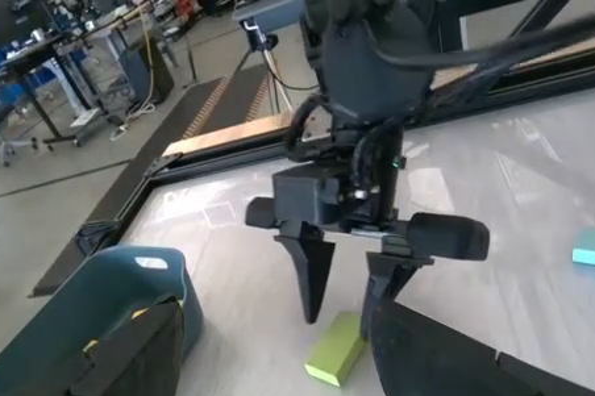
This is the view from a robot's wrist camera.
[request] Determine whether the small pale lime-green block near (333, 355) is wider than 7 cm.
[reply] No
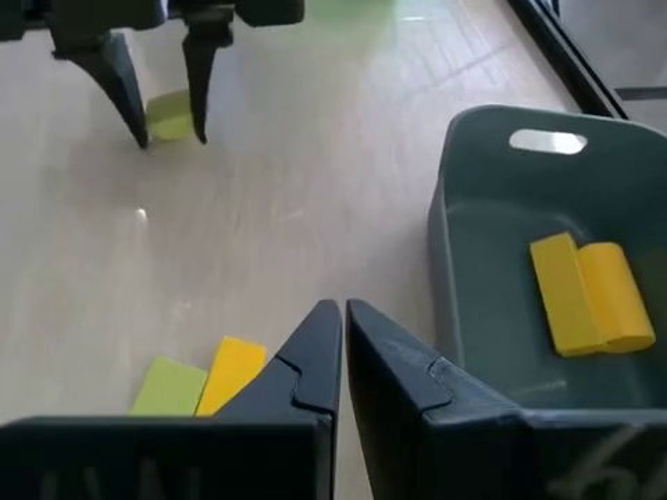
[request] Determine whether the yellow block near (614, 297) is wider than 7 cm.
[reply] No
